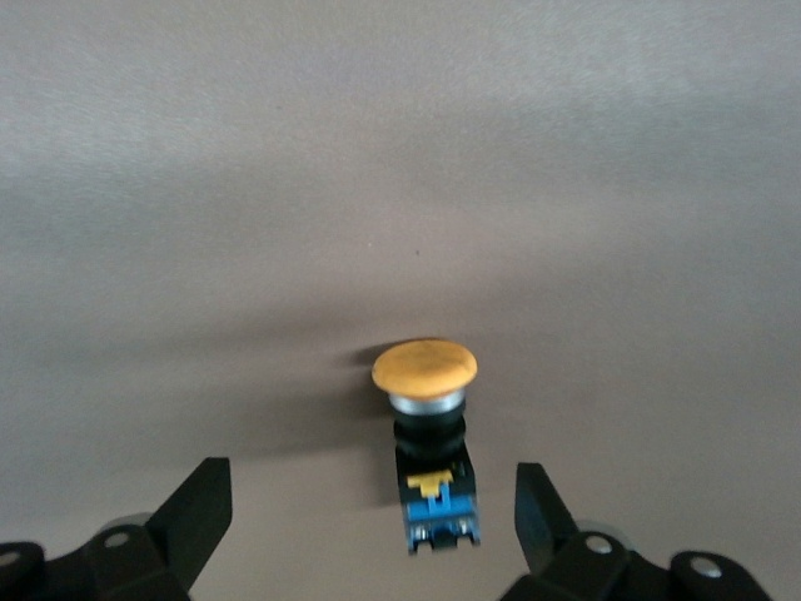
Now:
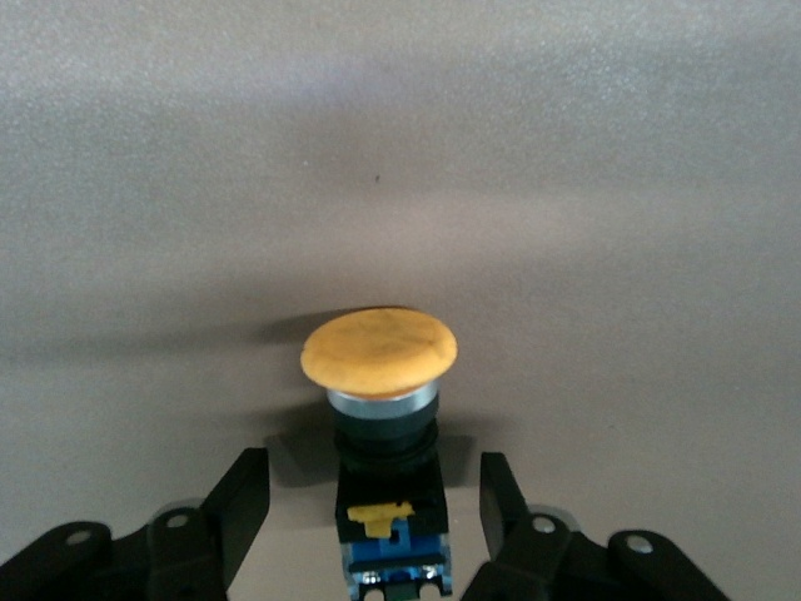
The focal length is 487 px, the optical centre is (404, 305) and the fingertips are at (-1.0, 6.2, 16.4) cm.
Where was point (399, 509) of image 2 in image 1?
[443, 474]
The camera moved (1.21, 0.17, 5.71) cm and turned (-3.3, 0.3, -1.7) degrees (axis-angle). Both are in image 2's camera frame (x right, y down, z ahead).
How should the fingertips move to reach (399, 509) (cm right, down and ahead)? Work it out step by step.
Same point in image 1: (443, 474)
Lens distortion: small
With the camera's turn undone = (443, 474) rotated by (3.3, -0.3, 1.7) degrees = (435, 444)
Disparity in y = 444 - 509 = -65 px
Pixels from centre = 444 - 305 = 139 px
Depth = (focal length × move down - pixels from centre × move ahead) / disparity = (487 × 0.17 - 139 × 5.71) / (-65) = (82.79 - 793.69) / (-65) = -710.9 / (-65) = 10.9 cm
Right of the camera = (x - centre x) × depth / focal length = (399 - 404) × 10.9 / 487 = -0.1 cm
Down from the camera = (y - centre y) × depth / focal length = (509 - 305) × 10.9 / 487 = 4.6 cm
From the fingertips = (right, down, depth) - fingertips = (-0.1, 4.6, 10.9) - (-1.0, 6.2, 16.4) = (0.9, -1.6, -5.5) cm
If I closed now, would that point be between the fingertips? no
